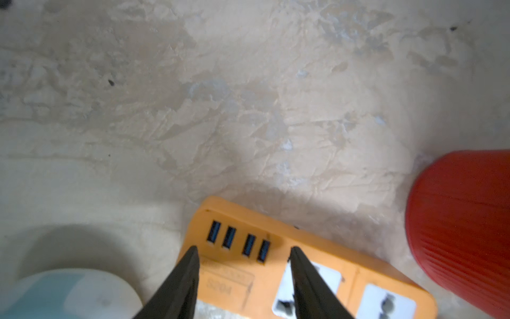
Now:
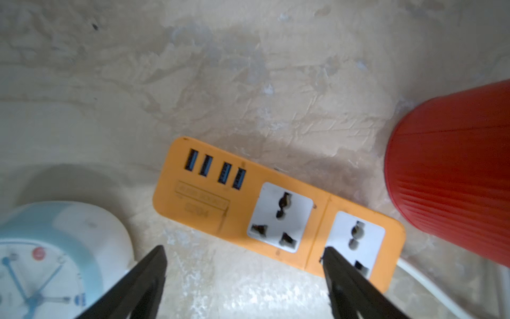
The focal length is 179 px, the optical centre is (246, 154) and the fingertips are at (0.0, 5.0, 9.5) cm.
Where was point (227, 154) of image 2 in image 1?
[251, 225]
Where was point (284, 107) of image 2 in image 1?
[303, 162]
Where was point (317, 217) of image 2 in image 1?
[345, 291]
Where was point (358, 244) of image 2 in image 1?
[388, 318]
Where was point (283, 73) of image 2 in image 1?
[301, 128]
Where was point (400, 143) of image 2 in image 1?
[423, 202]
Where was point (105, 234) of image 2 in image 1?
[119, 312]
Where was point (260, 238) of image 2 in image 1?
[285, 315]
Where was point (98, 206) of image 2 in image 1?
[109, 272]
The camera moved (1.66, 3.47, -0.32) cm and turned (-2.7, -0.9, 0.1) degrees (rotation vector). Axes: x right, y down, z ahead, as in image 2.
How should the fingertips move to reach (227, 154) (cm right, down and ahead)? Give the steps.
Same point in image 1: (251, 225)
Lens distortion: small
With the camera's turn undone = (251, 225) rotated by (2.7, 0.9, -0.1) degrees = (254, 215)
Parallax in y = 215 - 154 = 61 px
Pixels from centre = 215 - 154 = 61 px
Depth = (focal length * move down - pixels from centre * move ahead) / parallax = (179 * 3.47 - 61 * (-0.32)) / 61 = (621.13 - (-19.52)) / 61 = 640.65 / 61 = 10.5 cm
Right of the camera = (x - centre x) * depth / focal length = (227 - 246) * 10.5 / 179 = -1.1 cm
Down from the camera = (y - centre y) * depth / focal length = (154 - 154) * 10.5 / 179 = 0.0 cm
From the fingertips = (right, down, depth) - fingertips = (-1.1, 0.0, 10.5) - (0.0, 5.0, 9.5) = (-1.1, -5.0, 1.0) cm
Would the fingertips close on that exact spot? no
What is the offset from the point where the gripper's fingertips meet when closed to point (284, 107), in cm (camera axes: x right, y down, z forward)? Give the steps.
Same point in image 1: (303, 162)
Lens distortion: small
With the camera's turn undone = (303, 162) rotated by (2.7, 0.9, -0.1) degrees = (306, 153)
Parallax in y = 153 - 107 = 46 px
Pixels from centre = 153 - 154 = -1 px
Depth = (focal length * move down - pixels from centre * move ahead) / parallax = (179 * 3.47 - (-1) * (-0.32)) / 46 = (621.13 - 0.32) / 46 = 620.81 / 46 = 13.5 cm
Right of the camera ~ 2.8 cm
Down from the camera ~ -3.3 cm
From the fingertips = (right, down, depth) - fingertips = (2.8, -3.3, 13.5) - (0.0, 5.0, 9.5) = (2.8, -8.3, 4.0) cm
Would the fingertips close on that exact spot? no
